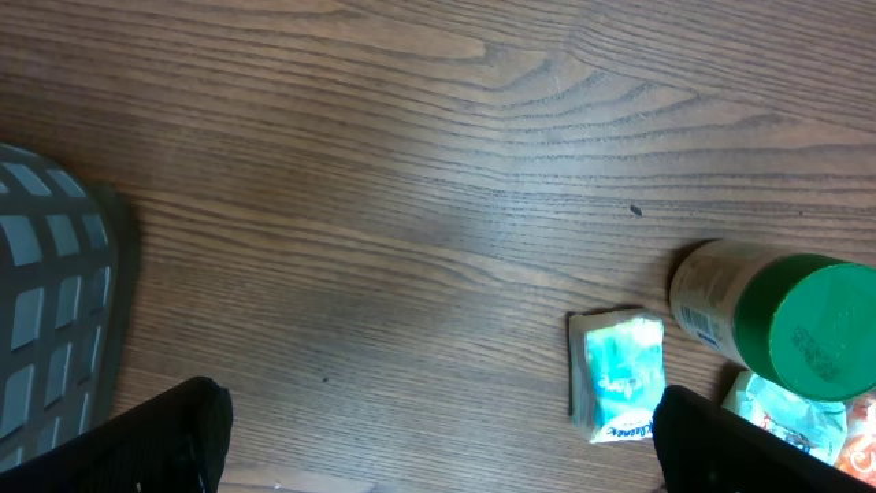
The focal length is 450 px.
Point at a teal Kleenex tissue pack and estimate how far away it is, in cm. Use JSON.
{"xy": [616, 340], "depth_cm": 25.2}
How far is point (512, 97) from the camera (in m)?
0.260
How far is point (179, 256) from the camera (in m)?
0.265
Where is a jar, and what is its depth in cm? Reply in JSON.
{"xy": [774, 303], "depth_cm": 19.9}
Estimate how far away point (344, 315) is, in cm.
27.4
